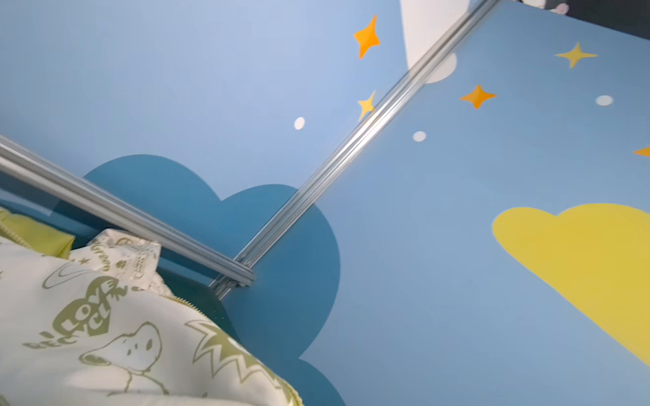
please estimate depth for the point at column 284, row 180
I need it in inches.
The camera is 29.5 in from the point at column 284, row 180.
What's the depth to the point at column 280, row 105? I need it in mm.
Its depth is about 625 mm.
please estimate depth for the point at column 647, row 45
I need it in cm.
Approximately 69.6 cm.
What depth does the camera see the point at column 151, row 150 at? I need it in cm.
I'd say 50.5 cm.
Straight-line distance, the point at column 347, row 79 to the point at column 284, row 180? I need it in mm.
About 232 mm.
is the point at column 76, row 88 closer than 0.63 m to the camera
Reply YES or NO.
YES
